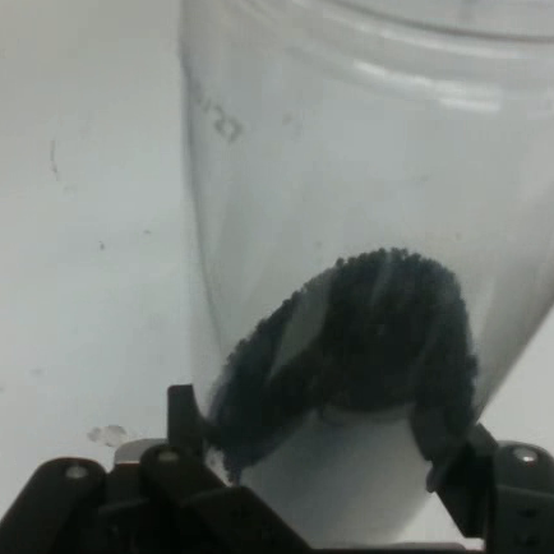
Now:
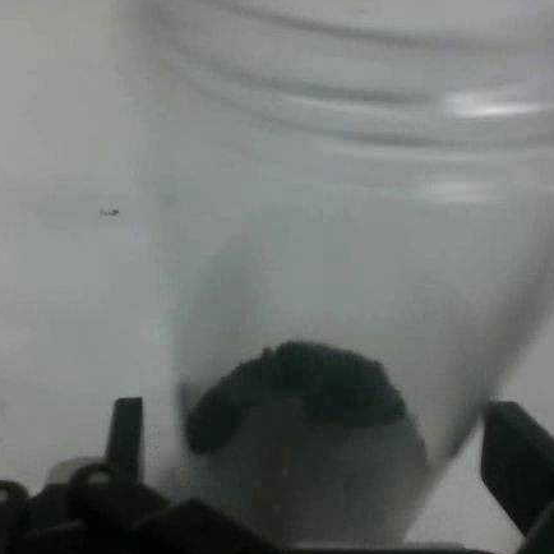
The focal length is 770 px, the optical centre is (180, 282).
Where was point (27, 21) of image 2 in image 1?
[181, 168]
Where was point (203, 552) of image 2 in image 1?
on the gripper
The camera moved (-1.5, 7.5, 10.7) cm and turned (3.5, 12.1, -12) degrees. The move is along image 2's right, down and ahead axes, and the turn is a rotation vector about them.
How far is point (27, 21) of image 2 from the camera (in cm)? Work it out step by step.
Same point in image 1: (181, 168)
Lens distortion: small
With the camera's turn undone = (181, 168) rotated by (-3.5, -12.1, 12) degrees = (37, 199)
Disparity in y = 199 - 21 = 178 px
Pixels from centre = 199 - 282 = -83 px
Depth = (focal length * move down - pixels from centre * move ahead) / disparity = (770 * 7.5 - (-83) * 10.7) / 178 = (5775 - (-888.1)) / 178 = 6663.1 / 178 = 37.4 cm
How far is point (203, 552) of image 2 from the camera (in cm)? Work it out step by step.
Same point in image 1: it moves with the camera, so can't triangulate
Depth ~ 10.1 cm
